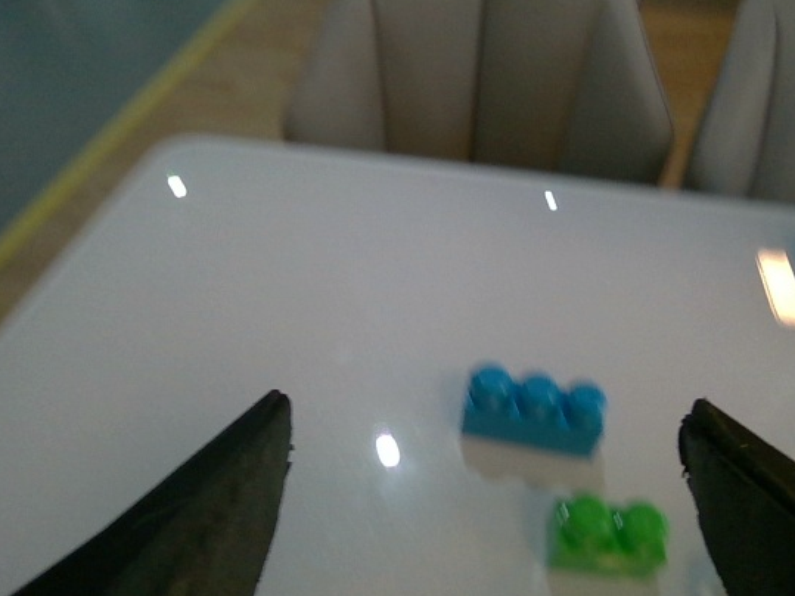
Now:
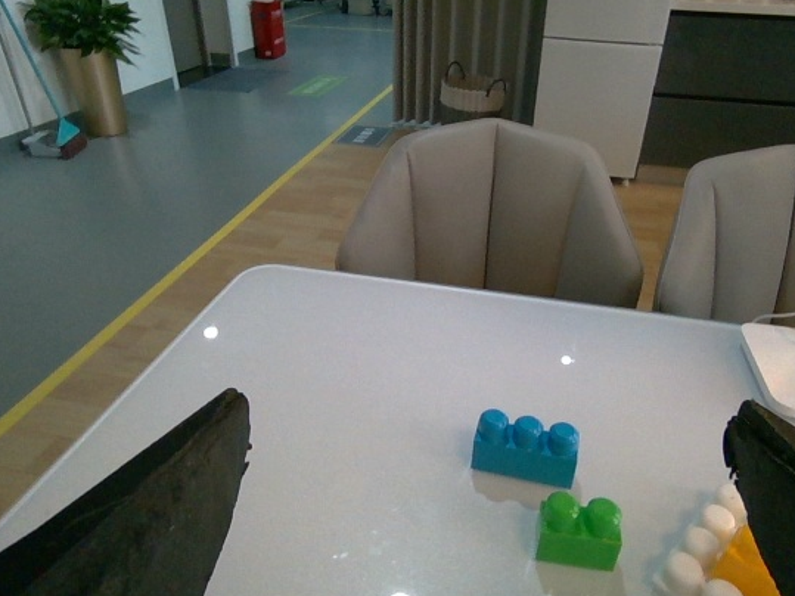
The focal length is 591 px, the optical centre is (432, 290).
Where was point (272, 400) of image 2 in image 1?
[208, 335]
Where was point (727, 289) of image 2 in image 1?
[775, 157]
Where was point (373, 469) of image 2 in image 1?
[335, 438]
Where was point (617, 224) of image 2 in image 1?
[645, 76]
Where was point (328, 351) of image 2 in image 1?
[275, 262]
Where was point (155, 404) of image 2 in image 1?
[50, 351]
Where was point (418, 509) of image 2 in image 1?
[393, 495]
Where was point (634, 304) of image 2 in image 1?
[658, 178]
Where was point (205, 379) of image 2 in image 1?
[116, 311]
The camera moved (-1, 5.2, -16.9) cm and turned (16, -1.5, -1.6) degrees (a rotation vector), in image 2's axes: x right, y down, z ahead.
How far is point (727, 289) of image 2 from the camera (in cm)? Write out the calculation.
Match in image 1: (775, 157)
Lens distortion: small
With the camera's turn undone = (775, 157) rotated by (-16, 1.5, 1.6) degrees = (790, 333)
Disparity in x = 790 - 727 = 63 px
Pixels from centre = 790 - 432 = 358 px
Depth = (focal length × move right - pixels from centre × move ahead) / disparity = (591 × (-1) - 358 × (-16.9)) / 63 = (-591 - (-6050.2)) / 63 = 5459.2 / 63 = 86.7 cm
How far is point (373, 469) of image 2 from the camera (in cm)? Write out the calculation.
Match in image 1: (335, 438)
Lens distortion: small
With the camera's turn undone = (335, 438) rotated by (-16, 1.5, 1.6) degrees = (333, 628)
Disparity in y = 628 - 469 = 159 px
Pixels from centre = 628 - 290 = 338 px
Depth = (focal length × move down - pixels from centre × move ahead) / disparity = (591 × 5.2 - 338 × (-16.9)) / 159 = (3073.2 - (-5712.2)) / 159 = 8785.4 / 159 = 55.3 cm
